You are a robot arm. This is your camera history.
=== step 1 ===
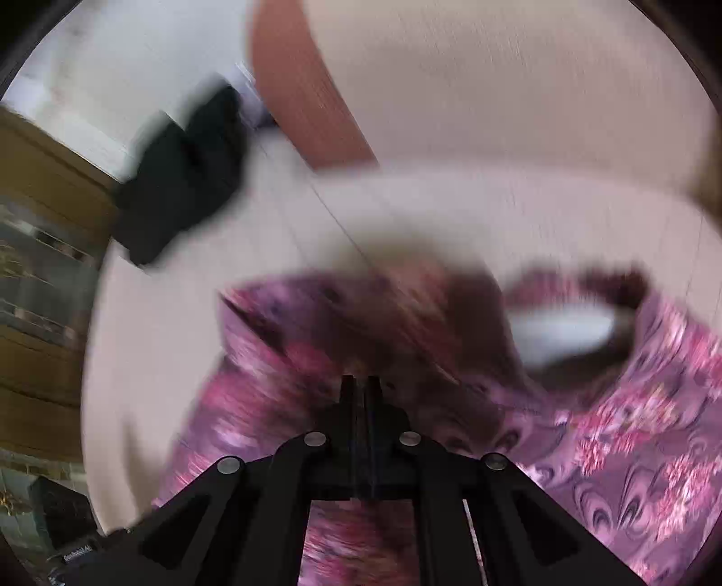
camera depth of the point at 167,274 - 30.1 cm
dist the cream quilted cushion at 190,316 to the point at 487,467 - 29.3 cm
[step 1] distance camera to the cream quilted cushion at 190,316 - 25.7 cm
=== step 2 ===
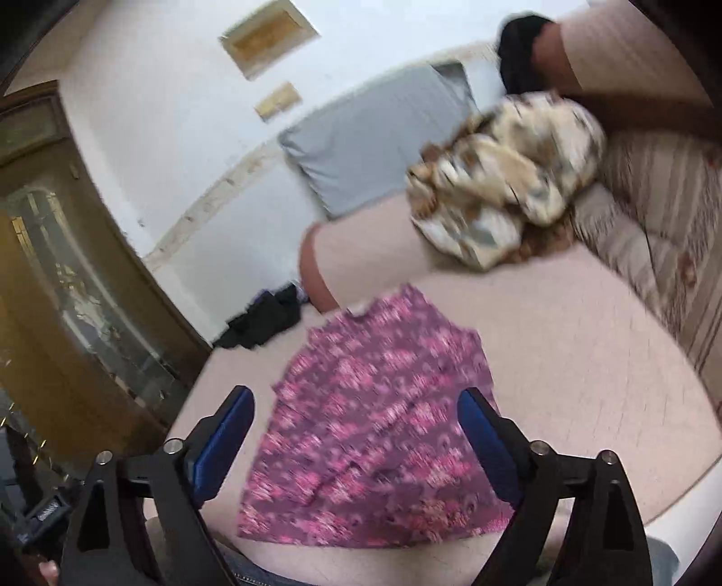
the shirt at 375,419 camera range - 41.0 cm
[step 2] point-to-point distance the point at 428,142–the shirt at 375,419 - 80.0 cm
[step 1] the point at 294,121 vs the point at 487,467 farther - the point at 294,121
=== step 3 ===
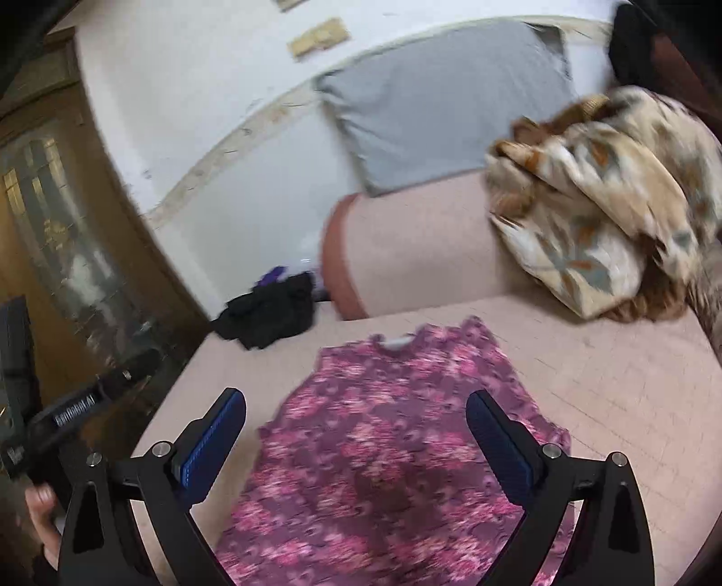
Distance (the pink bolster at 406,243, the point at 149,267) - 108.9 cm
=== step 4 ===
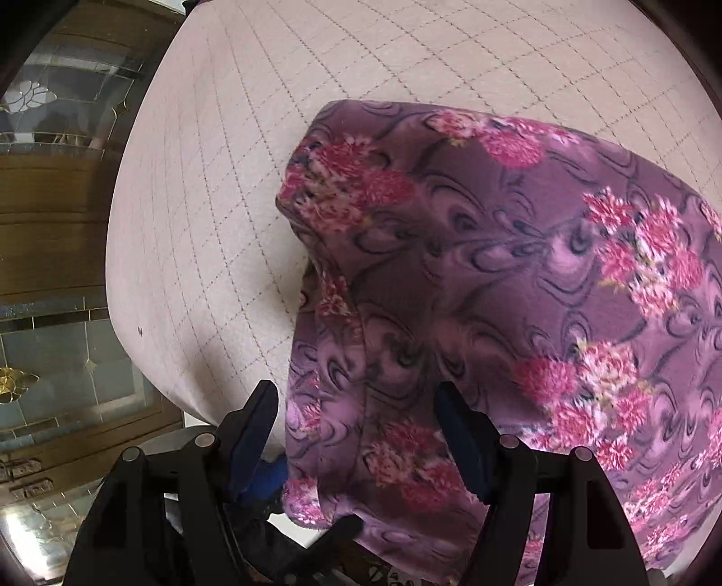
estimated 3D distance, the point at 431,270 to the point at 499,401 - 7.4 cm
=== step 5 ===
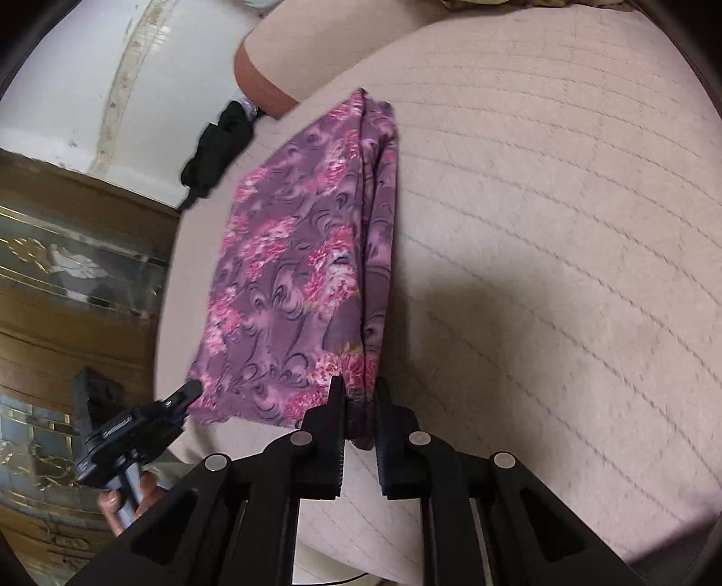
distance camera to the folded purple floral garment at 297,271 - 16.0 cm
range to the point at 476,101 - 14.5 cm
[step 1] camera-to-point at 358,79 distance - 13.9 cm
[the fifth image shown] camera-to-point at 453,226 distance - 14.0 cm
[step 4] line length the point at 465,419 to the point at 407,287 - 6.9 cm
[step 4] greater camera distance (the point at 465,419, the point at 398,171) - the point at 398,171
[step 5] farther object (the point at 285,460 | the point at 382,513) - the point at 382,513
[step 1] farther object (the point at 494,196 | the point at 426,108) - the point at 494,196
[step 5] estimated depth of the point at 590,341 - 8.2 cm
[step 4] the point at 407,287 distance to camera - 13.3 cm
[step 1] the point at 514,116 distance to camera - 12.1 cm
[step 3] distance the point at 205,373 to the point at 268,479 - 50.1 cm
